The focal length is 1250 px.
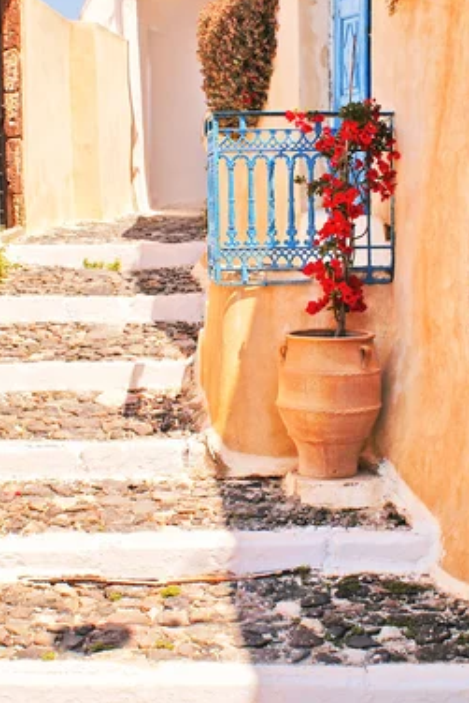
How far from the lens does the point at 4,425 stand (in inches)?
286

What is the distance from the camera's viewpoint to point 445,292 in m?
5.97

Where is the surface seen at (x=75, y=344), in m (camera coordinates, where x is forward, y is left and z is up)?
(8.17, 1.03, 0.04)

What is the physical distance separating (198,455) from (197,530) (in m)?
0.90

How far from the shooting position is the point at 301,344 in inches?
259

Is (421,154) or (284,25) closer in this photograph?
(421,154)

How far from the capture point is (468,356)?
18.4 feet

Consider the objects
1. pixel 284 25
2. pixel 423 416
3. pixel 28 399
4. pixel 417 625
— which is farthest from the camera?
pixel 284 25

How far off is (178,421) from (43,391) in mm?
944

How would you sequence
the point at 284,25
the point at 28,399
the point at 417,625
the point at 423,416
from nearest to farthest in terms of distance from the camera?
1. the point at 417,625
2. the point at 423,416
3. the point at 28,399
4. the point at 284,25

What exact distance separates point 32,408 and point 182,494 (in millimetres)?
1286

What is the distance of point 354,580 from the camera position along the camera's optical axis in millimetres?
5807

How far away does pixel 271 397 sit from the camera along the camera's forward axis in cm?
705

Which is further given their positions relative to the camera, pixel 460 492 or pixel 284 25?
pixel 284 25

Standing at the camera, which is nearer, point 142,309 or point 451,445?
point 451,445

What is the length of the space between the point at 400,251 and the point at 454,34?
4.48 ft

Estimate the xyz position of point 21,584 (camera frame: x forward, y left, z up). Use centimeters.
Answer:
(582, 97, -106)

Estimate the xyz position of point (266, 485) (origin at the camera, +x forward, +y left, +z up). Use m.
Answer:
(6.93, -0.18, -0.74)

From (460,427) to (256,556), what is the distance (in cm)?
115

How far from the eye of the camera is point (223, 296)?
23.3ft

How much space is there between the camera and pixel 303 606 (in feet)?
18.0

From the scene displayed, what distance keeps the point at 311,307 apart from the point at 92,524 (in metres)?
1.62

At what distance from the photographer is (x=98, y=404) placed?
298 inches
